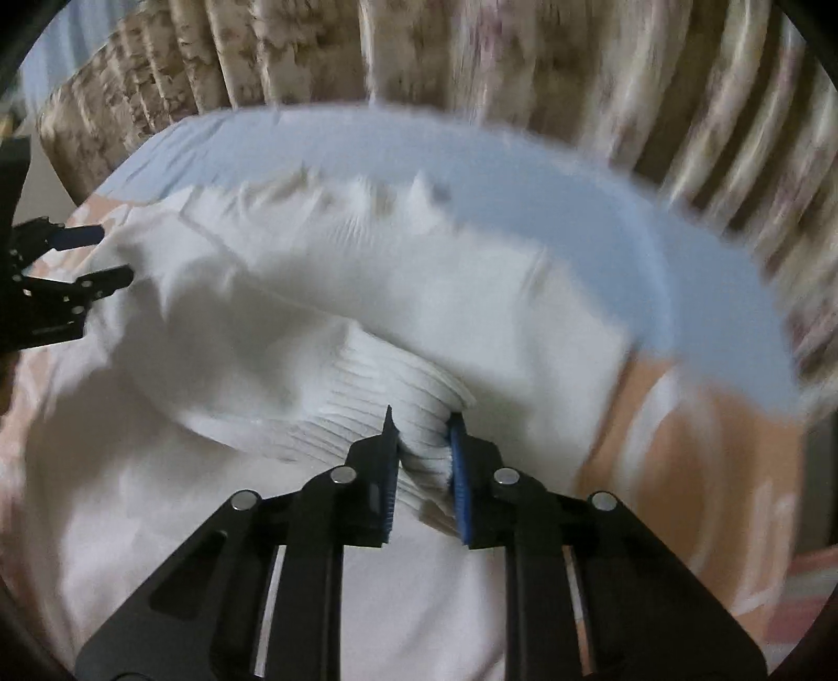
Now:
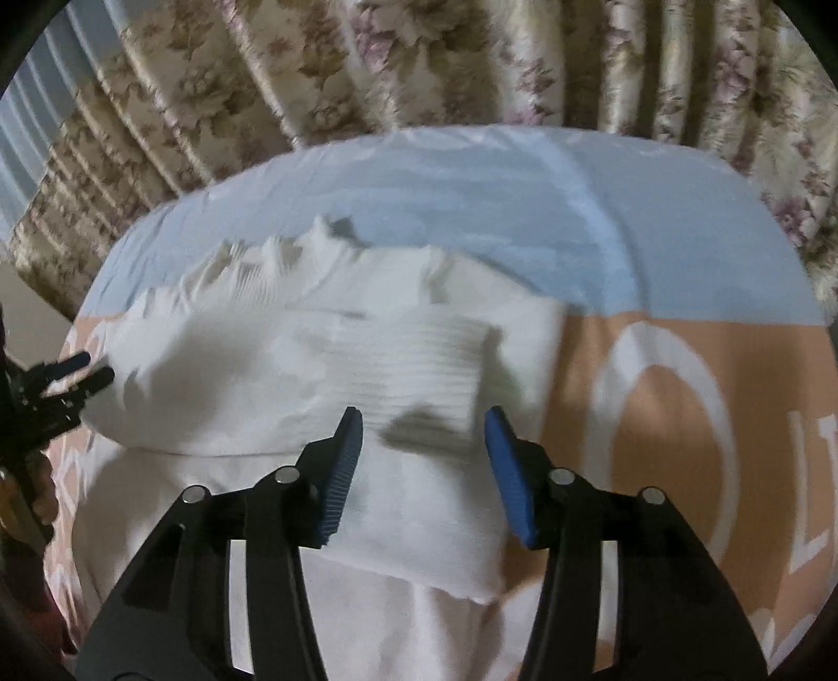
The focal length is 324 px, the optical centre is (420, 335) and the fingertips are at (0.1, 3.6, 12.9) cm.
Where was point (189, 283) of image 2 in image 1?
[252, 192]
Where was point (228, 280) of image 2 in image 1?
[302, 204]
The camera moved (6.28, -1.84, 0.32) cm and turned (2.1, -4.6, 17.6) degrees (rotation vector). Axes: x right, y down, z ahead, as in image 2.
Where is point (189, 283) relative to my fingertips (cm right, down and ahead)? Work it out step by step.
In image 1: (252, 192)
Lens distortion: too large to triangulate
Estimated depth ≈ 25.0 cm
Right of the camera ≈ -22.1 cm
Down from the camera ≈ -5.0 cm
From the fingertips = (right, down, depth) - fingertips = (-22.1, -5.0, 25.0) - (0.1, 3.6, 12.9) = (-22.2, -8.6, 12.1) cm
Would the fingertips close on that exact spot? no
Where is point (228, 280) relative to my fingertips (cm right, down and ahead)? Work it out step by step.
In image 1: (302, 204)
Lens distortion: too large to triangulate
Estimated depth ≈ 23.8 cm
Right of the camera ≈ -16.4 cm
Down from the camera ≈ -4.6 cm
From the fingertips = (right, down, depth) - fingertips = (-16.4, -4.6, 23.8) - (0.1, 3.6, 12.9) = (-16.5, -8.2, 10.9) cm
Would the fingertips close on that exact spot? no
